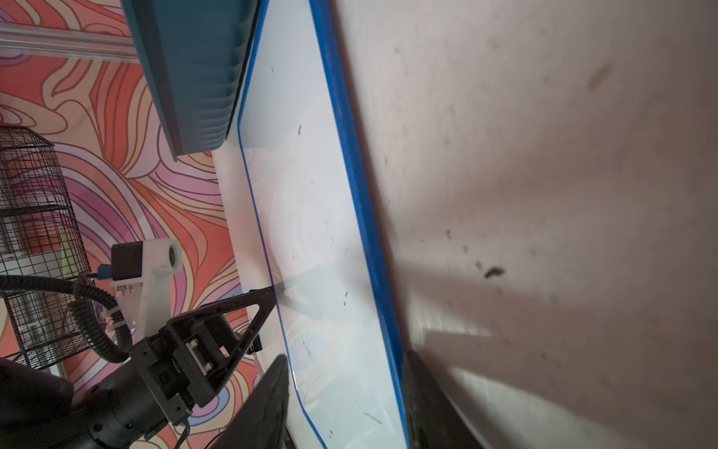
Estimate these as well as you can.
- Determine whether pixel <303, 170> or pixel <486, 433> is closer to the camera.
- pixel <486, 433>
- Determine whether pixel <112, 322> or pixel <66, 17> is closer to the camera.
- pixel <112, 322>
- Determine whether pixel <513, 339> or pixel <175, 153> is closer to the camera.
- pixel <513, 339>
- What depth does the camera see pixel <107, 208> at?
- 21.3 inches
